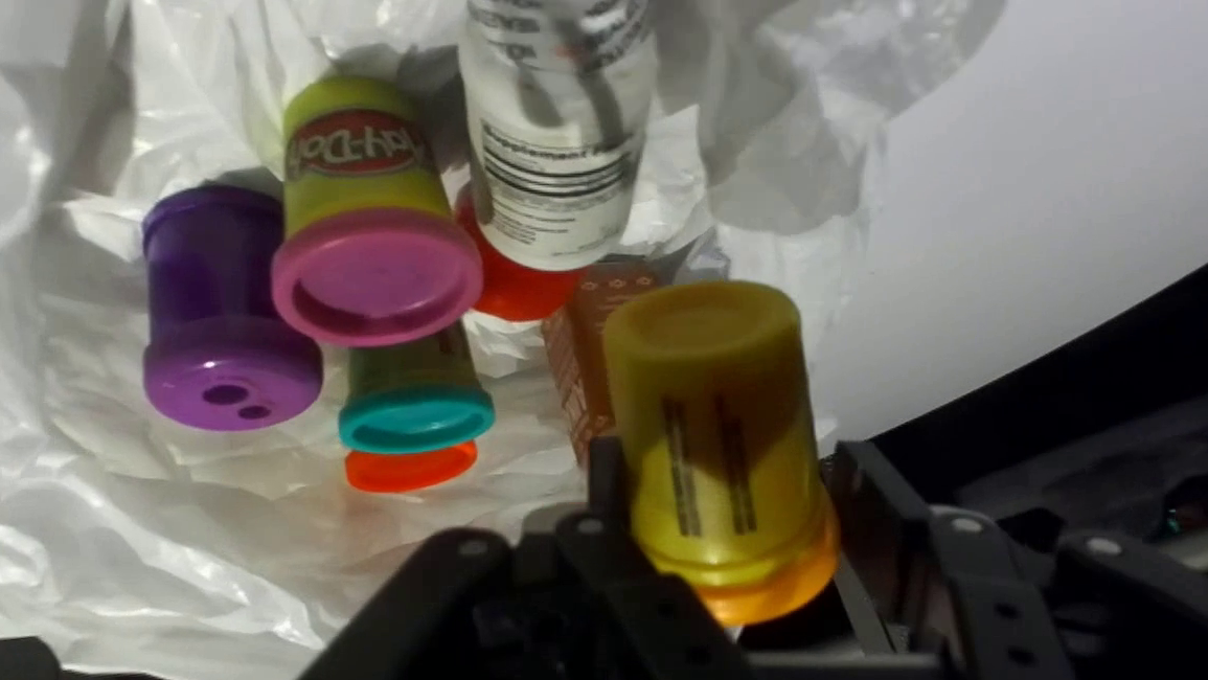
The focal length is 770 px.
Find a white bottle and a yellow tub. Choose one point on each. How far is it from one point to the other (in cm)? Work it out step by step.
White bottle: pixel (560, 136), depth ≈ 17.3 cm
Yellow tub: pixel (714, 439), depth ≈ 13.9 cm
Difference in the image plane ≈ 7.2 cm
Depth difference = 17.3 - 13.9 = 3.4 cm
Straight-line distance = √(difference in the image plane² + depth difference²) = √(7.2² + 3.4²) = 8.0 cm
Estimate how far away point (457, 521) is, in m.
0.32
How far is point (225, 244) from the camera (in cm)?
21.4
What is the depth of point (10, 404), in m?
0.16
